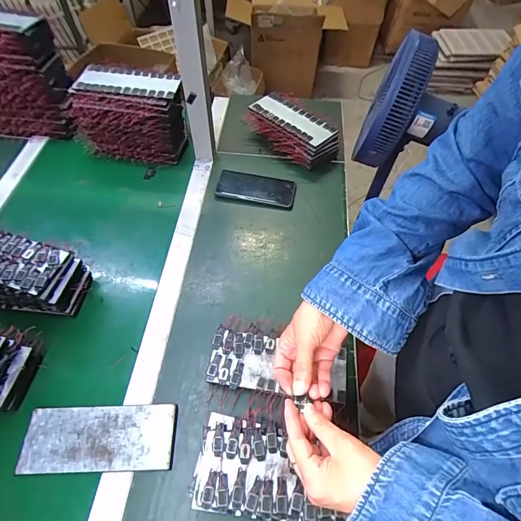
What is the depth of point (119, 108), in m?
0.693
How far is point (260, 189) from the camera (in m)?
0.727
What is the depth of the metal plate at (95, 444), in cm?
47.4
